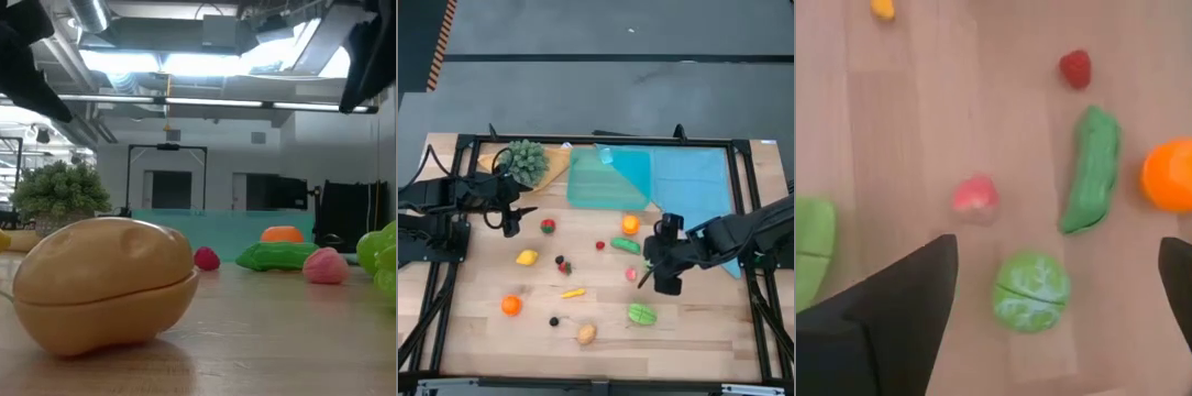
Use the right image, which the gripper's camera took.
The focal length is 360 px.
Need depth of the round green lettuce-like toy at (1031, 291) from the camera. Answer in cm. Answer in JSON.
=> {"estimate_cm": 21.4}
Give me the depth of the pink toy at (975, 197). Answer in cm. Answer in JSON.
=> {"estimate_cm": 23.4}
From where the camera sits, does the spot at pixel (942, 243) lie nearer than the spot at pixel (1045, 207)? Answer in JSON.
=> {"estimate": true}
Work out how far the spot at pixel (826, 111) is from the camera's viewpoint. Answer in cm. Answer in JSON.
=> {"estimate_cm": 25.9}
I want to know how far the pink toy at (975, 197) is from the spot at pixel (942, 243). Answer in cm. Answer in JSON.
=> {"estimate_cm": 13.7}
i need the depth for the spot at pixel (1181, 40)
Answer in cm. Answer in JSON.
=> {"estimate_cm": 28.3}
Estimate depth: the spot at pixel (1020, 226). Answer in cm. Answer in JSON.
=> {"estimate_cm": 25.8}
